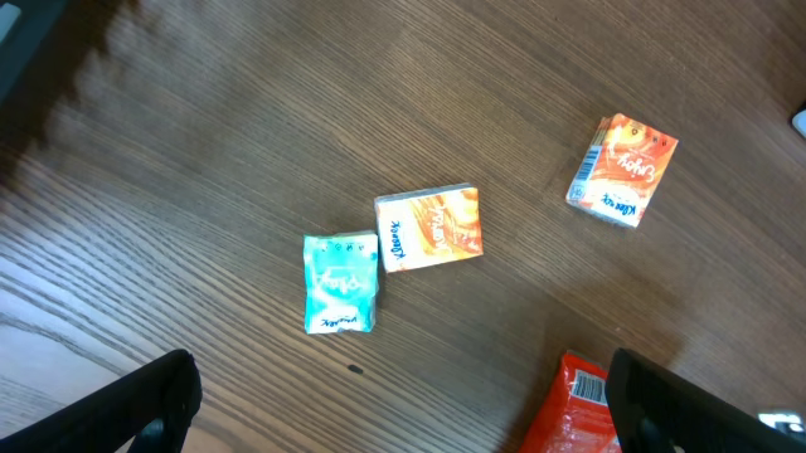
To bring the fingertips to the barcode near (588,384), the gripper must move 0.150 metres to the right, 0.187 metres down and 0.170 metres forward.
Distance from the claw tips to the packet near (340,256) is estimated at 0.185 metres.
The separation between the fingertips and the small orange carton near (631,150) measures 0.279 metres.
